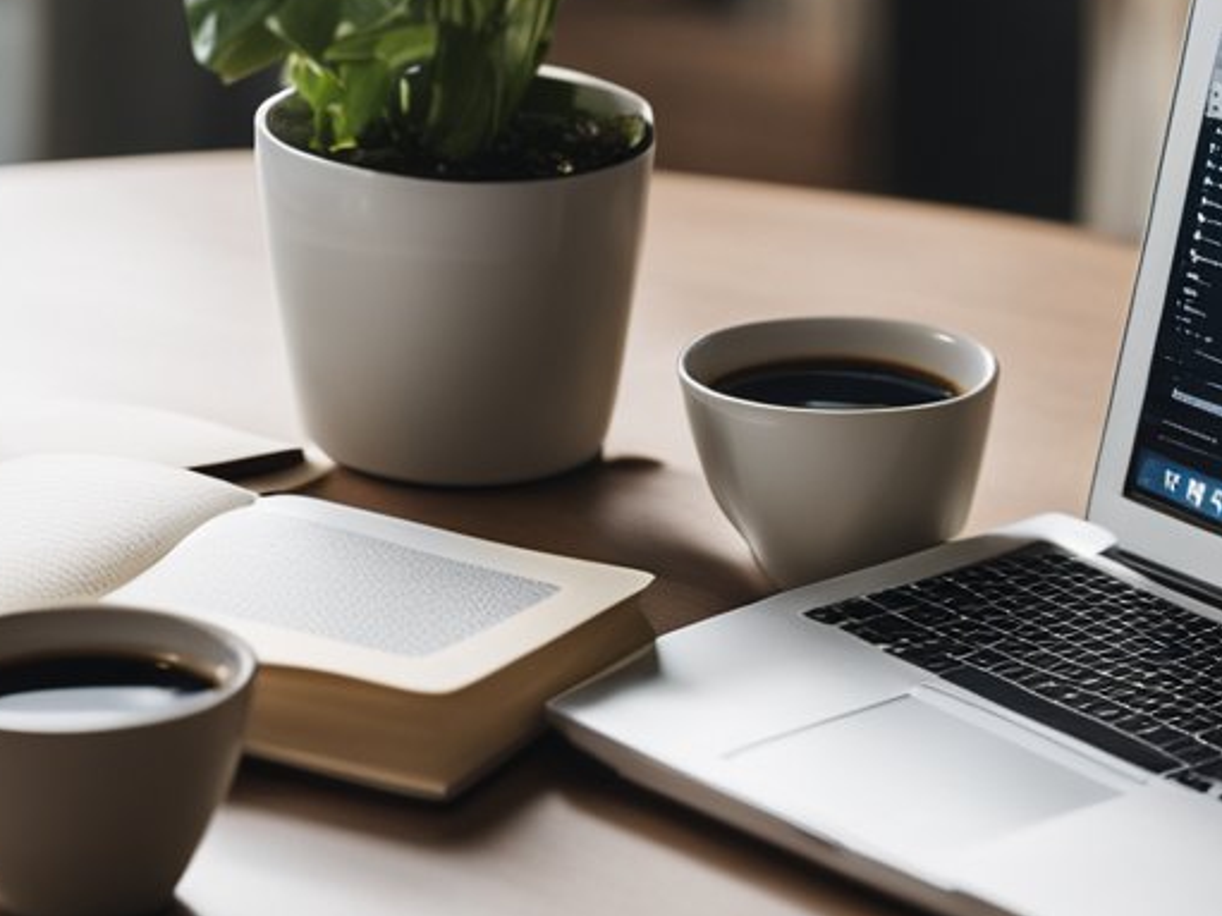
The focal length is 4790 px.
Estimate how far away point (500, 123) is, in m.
1.757
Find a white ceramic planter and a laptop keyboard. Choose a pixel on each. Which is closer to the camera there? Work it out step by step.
White ceramic planter: at (455, 307), depth ≈ 173.3 cm
Laptop keyboard: at (1196, 699), depth ≈ 156.8 cm
Comparison: 156.8 < 173.3
Closer: laptop keyboard
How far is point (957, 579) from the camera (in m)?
1.657
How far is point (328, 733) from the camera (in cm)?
153.5
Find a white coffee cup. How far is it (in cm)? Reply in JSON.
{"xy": [65, 754], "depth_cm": 140.6}
